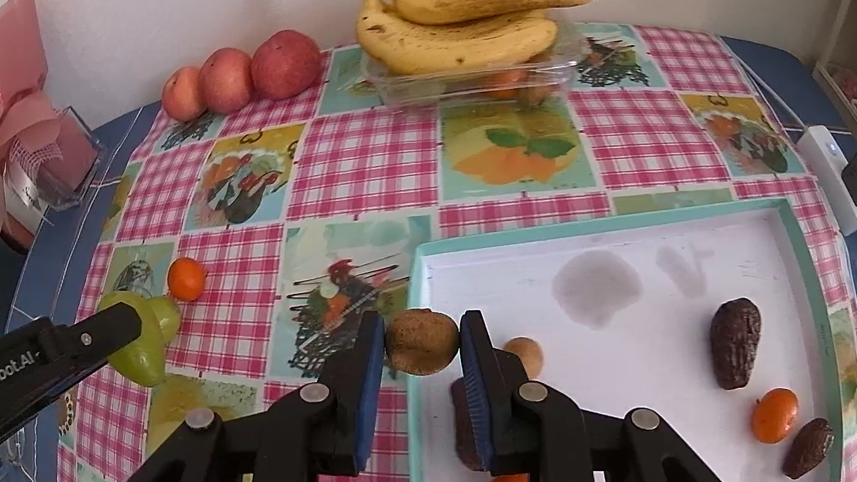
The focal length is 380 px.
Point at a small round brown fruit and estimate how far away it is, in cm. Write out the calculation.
Position in the image: (420, 336)
Edge pixels: (422, 308), (422, 375)
Apparent size = 375 - 308 = 67 px
Physical size ≈ 2.2 cm
Depth = focal length * physical size / apparent size = 380 * 2.2 / 67 = 12.5 cm
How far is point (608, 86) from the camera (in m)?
0.309
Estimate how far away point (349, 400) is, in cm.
7.4
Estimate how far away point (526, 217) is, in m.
0.247
